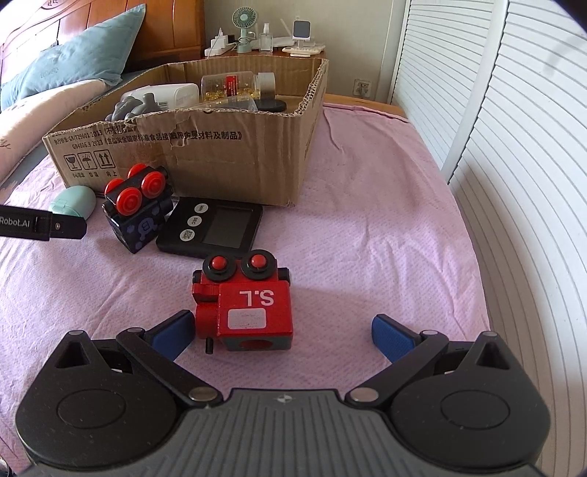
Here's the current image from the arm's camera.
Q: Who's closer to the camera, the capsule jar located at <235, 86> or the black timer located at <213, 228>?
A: black timer
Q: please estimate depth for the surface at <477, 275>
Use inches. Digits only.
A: 6.6
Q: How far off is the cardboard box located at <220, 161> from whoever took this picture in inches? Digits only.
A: 6.9
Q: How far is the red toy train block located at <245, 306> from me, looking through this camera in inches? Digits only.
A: 5.0
